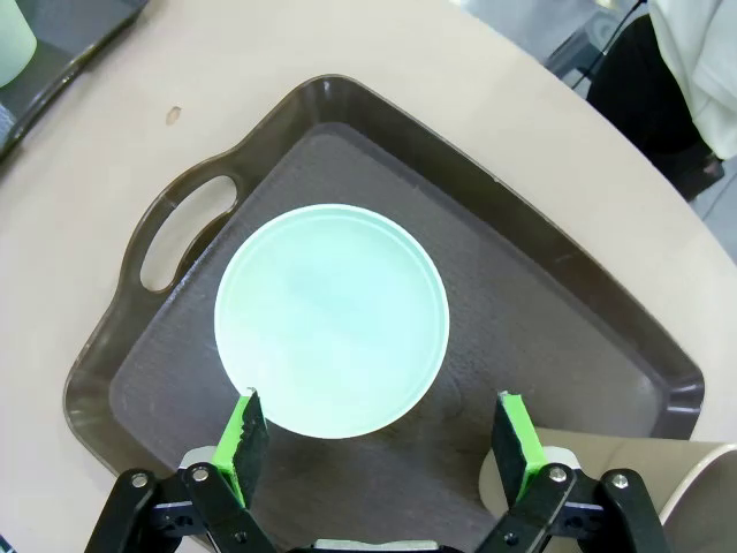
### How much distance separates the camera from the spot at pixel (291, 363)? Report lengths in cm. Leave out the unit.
19.8

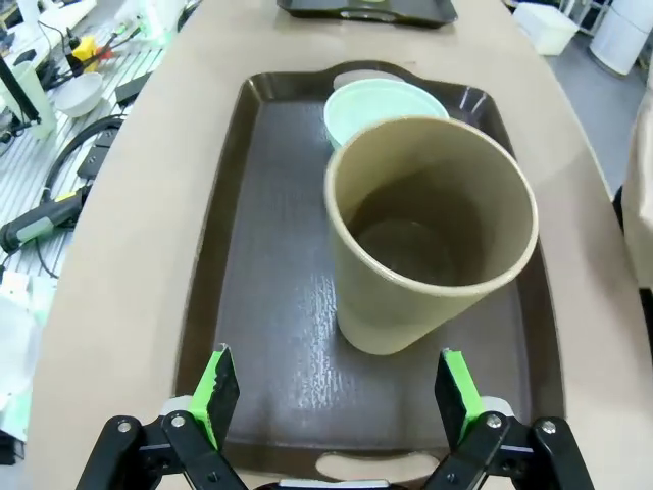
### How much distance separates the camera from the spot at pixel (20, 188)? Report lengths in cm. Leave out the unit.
51.8

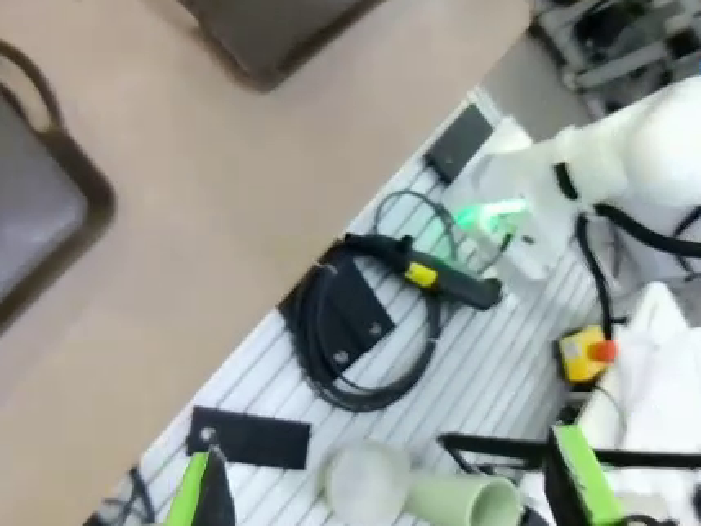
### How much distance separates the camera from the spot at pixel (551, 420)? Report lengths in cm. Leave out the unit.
93.7

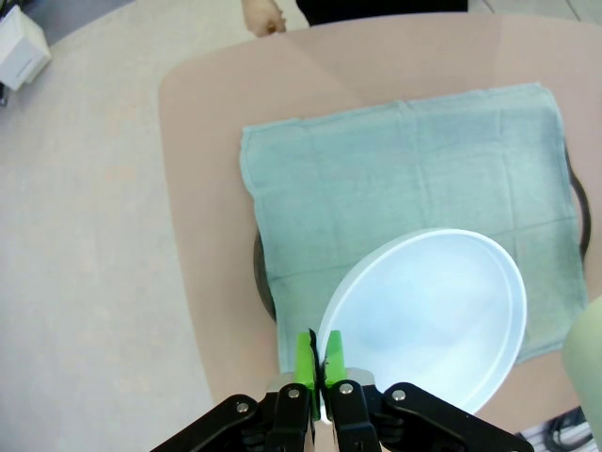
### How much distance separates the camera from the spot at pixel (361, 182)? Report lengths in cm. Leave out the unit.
37.3

